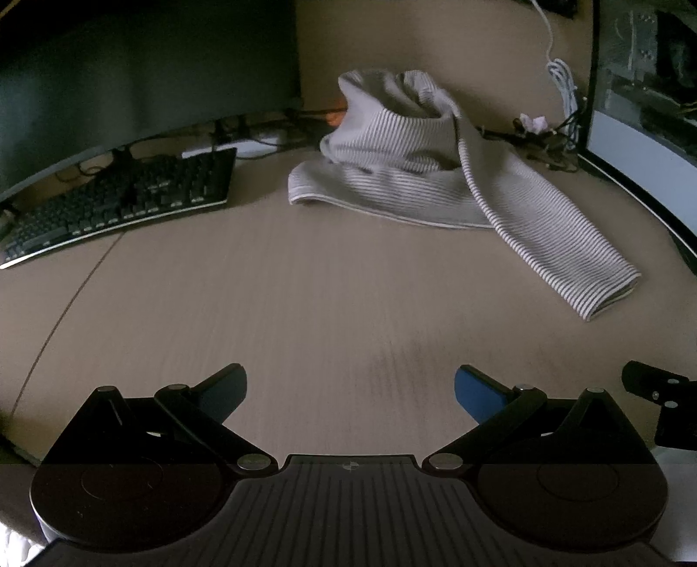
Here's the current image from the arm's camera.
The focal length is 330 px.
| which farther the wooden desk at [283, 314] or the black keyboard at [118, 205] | black keyboard |
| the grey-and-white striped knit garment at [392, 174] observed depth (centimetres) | 32.3 |
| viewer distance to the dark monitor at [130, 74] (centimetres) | 31.4 |
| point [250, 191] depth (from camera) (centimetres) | 38.2 |
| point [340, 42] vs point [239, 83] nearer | point [239, 83] |
